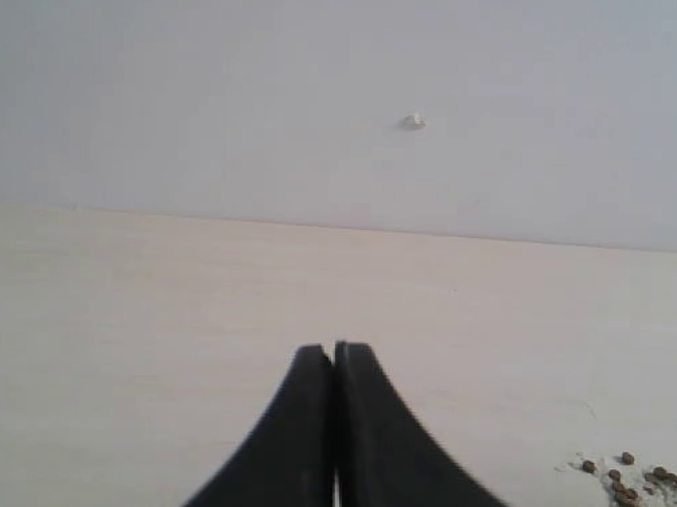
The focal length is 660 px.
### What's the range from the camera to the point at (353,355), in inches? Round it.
4 in

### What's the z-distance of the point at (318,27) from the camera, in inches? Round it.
24 in

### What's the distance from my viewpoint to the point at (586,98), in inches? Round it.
26 in

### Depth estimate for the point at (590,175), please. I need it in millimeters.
687 mm

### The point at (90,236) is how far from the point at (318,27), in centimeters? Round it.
29 cm

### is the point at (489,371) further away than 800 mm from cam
no

